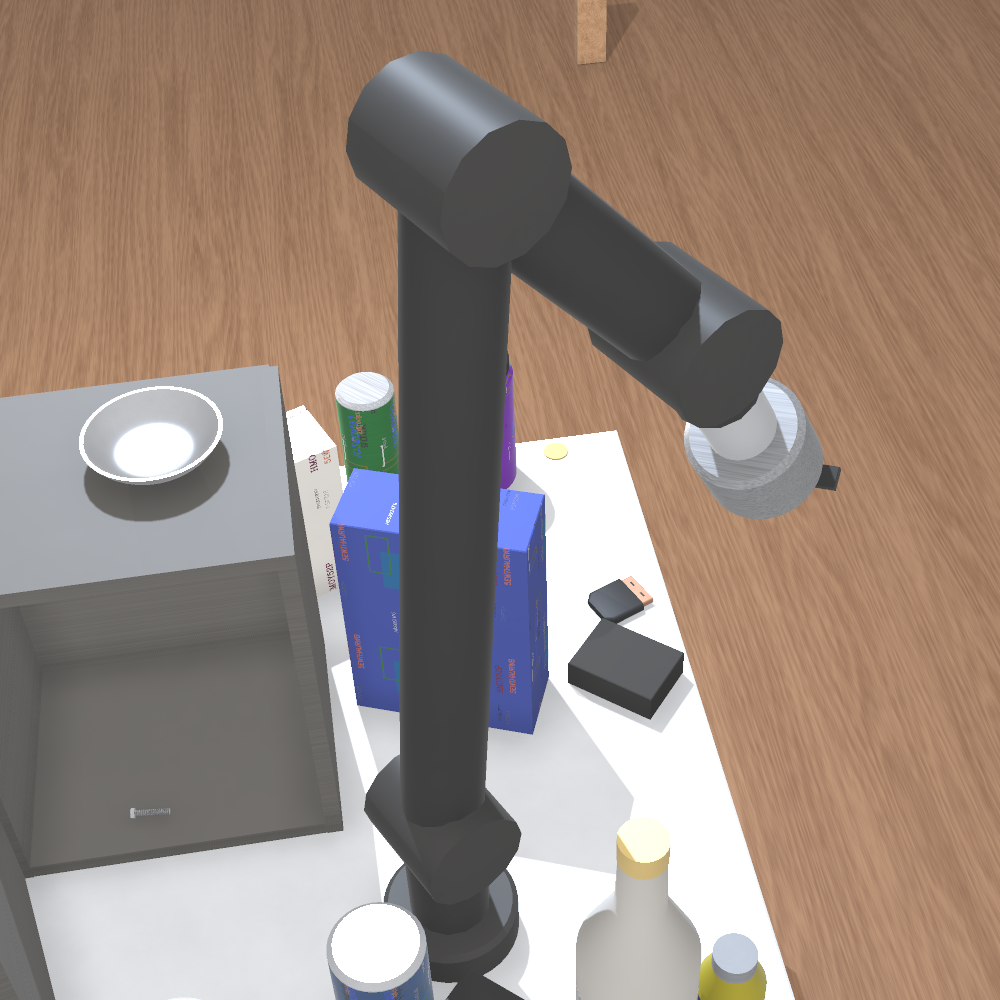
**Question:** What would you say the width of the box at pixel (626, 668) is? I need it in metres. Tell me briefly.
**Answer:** Just about 0.08m.

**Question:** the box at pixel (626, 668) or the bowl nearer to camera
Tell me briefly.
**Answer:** I'd say the bowl.

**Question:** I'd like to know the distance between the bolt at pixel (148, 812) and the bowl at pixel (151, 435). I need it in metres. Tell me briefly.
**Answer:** That's roughly 0.32m.

